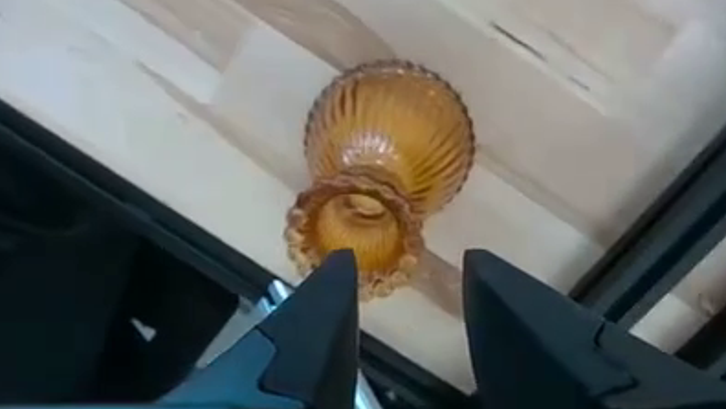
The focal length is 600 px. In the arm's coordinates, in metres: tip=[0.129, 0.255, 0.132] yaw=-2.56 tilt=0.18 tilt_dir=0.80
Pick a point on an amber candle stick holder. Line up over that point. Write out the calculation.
Amber candle stick holder: pixel (387, 131)
Going straight down, the gripper lands at: (455, 103)
Gap right in the picture ~ -0.022 m
Gap up in the picture ~ -0.005 m
Picture right, in the arm's axes = (cos(yaw), sin(yaw)) = (cos(-2.56), sin(-2.56)) = (-0.836, -0.549)
Picture up, in the arm's axes = (-sin(yaw), cos(yaw)) = (0.549, -0.836)
Move = gap right * picture right + gap up * picture up = -0.022 * (-0.836, -0.549) + (-0.005) * (0.549, -0.836) = (0.016, 0.016) m
New position = tip + move = (0.129, 0.255) + (0.016, 0.016) = (0.145, 0.271) m
Distance to move = sqrt(0.016**2 + 0.016**2) = 0.023 m
Lined up before the move (within 0.02 m)? 0.023 >= 0.02, so no
